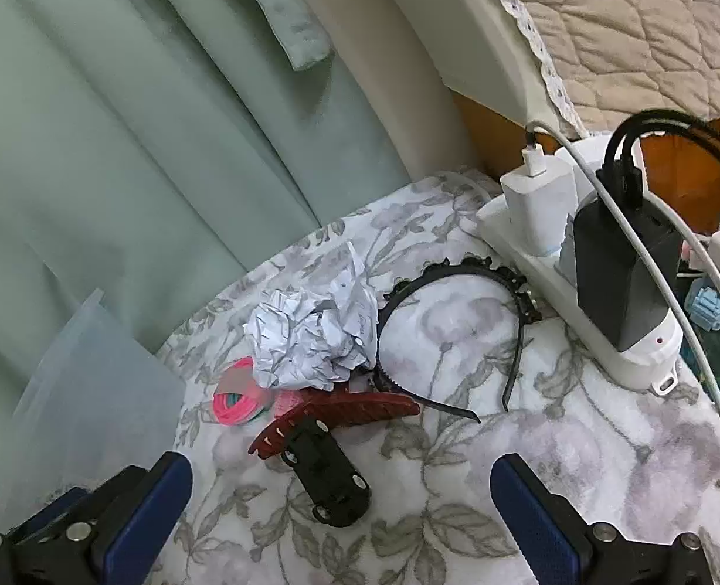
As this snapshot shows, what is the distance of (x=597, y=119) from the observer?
189 millimetres

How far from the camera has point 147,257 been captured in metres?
0.423

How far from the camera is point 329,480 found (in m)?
0.185

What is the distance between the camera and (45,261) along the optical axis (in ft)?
1.278

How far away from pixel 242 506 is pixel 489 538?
18.1cm

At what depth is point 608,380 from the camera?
0.526 ft

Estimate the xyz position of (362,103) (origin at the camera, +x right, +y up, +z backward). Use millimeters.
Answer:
(5, 219, -375)

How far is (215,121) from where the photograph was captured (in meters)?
0.330

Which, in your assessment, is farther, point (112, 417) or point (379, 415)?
point (112, 417)

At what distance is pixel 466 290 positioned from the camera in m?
0.267

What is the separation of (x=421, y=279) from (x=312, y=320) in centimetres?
11.9

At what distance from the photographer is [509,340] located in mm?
215

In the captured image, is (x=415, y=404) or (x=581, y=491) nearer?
(x=581, y=491)

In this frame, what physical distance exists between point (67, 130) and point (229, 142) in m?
0.223

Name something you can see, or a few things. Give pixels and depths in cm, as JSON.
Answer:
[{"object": "white power strip", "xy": [566, 288], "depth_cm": 19.0}, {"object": "car", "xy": [332, 475], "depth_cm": 18.5}, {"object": "black adapter", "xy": [619, 276], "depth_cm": 11.8}, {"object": "black headband", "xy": [445, 271], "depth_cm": 28.4}, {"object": "white charger", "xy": [531, 206], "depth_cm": 18.9}]

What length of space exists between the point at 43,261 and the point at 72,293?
0.078 m

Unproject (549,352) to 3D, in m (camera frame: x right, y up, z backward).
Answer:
(0.114, -0.032, -0.194)

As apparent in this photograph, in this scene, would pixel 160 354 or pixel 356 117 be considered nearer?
pixel 356 117
